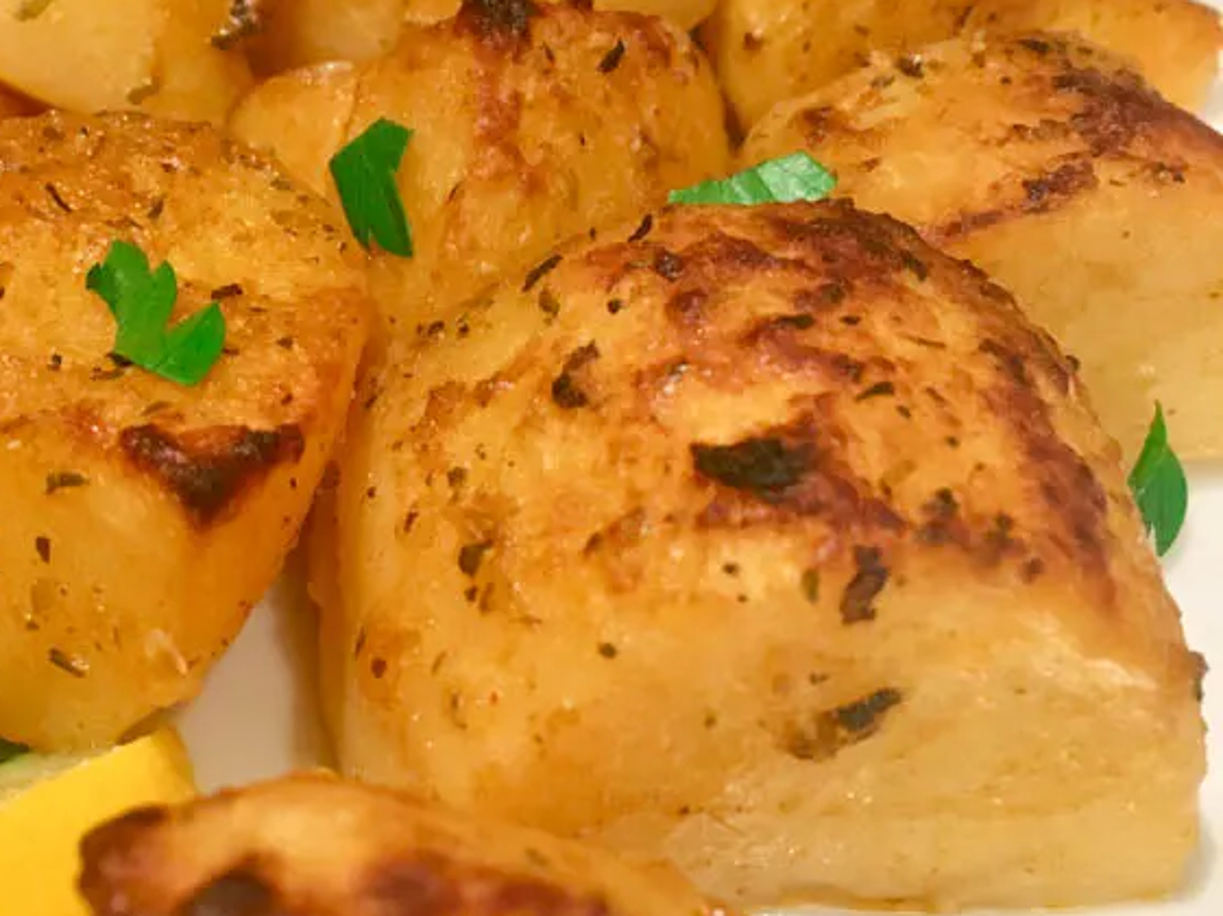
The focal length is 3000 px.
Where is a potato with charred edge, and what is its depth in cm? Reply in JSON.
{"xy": [764, 576], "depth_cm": 16.3}
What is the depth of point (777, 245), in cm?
18.1
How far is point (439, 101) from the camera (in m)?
0.202
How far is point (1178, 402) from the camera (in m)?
0.201
